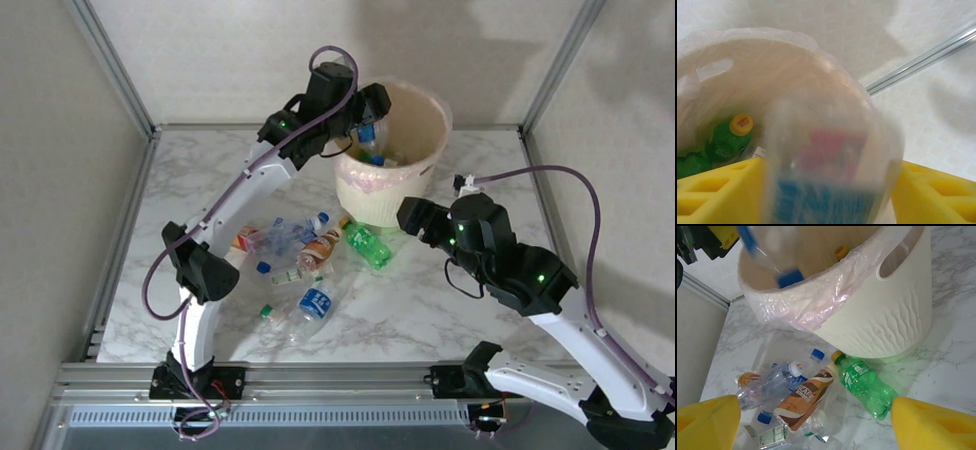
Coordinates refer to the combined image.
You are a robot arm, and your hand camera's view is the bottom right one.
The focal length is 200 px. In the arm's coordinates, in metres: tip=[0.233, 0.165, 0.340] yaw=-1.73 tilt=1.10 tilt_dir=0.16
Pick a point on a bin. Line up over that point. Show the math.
Bin: at (895, 309)
Going straight down, the gripper lands at: (921, 445)
Gap right in the picture ≈ 0.033 m (measured in the arm's xy plane; from this camera angle, the point appears left of the landing spot)
Gap up in the picture ≈ 0.142 m
Picture right, in the arm's axes = (cos(yaw), sin(yaw)) = (cos(-1.73), sin(-1.73)) = (-0.159, -0.987)
Picture up, in the arm's axes = (-sin(yaw), cos(yaw)) = (0.987, -0.159)
Move = gap right · picture right + gap up · picture up = 0.033 · (-0.159, -0.987) + 0.142 · (0.987, -0.159) = (0.135, -0.055) m
Target = tip + move = (0.233, 0.165) + (0.135, -0.055) = (0.368, 0.110) m
Length of the move = √(0.135² + (-0.055)²) = 0.146 m
Already lined up (within 0.02 m)? 0.146 ≥ 0.02, so no
